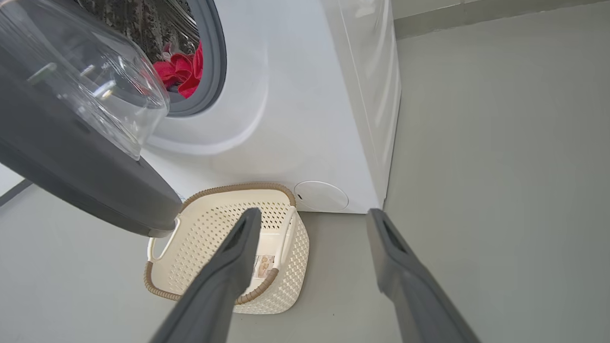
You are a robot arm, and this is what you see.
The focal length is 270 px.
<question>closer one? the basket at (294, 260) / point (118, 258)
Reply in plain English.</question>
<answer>Looks like the basket at (294, 260).</answer>
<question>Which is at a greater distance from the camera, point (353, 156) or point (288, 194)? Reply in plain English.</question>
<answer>Point (288, 194), I'd say.</answer>
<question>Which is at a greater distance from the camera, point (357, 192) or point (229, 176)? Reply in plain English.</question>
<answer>Farther: point (229, 176)</answer>
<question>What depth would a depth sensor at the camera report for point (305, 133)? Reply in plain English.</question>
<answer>The camera is 411 millimetres from point (305, 133).</answer>
